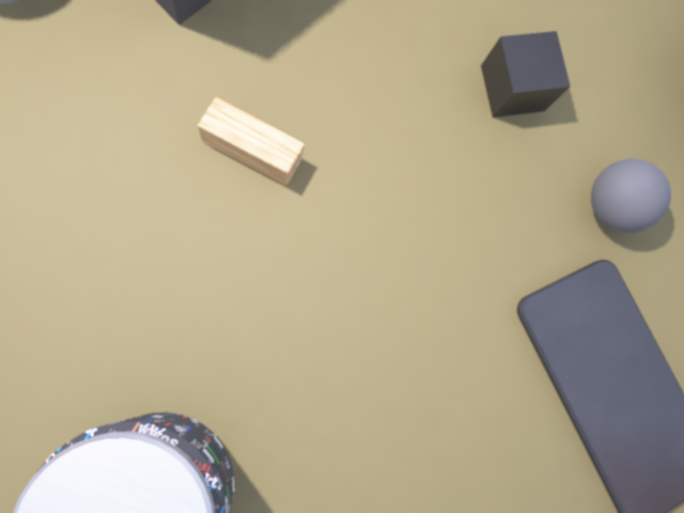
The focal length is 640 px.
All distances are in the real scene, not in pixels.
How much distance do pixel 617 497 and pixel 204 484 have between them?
268mm

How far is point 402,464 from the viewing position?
392 mm

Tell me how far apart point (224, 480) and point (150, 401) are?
93 millimetres

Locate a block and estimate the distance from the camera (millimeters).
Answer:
[525, 74], 409 millimeters

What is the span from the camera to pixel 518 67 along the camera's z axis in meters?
0.409

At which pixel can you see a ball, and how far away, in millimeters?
[631, 196], 396 millimeters

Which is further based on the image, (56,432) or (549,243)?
(549,243)

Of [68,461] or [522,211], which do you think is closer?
[68,461]

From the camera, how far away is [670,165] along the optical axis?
0.454m

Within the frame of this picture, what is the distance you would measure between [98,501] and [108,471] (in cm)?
1.2

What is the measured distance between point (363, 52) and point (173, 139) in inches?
5.60

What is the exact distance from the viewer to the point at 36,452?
1.214 feet

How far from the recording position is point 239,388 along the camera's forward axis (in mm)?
390

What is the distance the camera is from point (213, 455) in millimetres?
312

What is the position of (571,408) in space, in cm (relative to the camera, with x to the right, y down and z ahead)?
(14.6, 9.7, 40.3)

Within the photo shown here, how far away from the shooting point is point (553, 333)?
1.348 ft

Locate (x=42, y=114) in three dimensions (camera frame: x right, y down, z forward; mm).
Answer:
(-188, -89, 407)

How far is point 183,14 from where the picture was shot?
42.3 cm

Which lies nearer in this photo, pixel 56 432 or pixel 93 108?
pixel 56 432

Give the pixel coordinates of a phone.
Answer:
(619, 390)
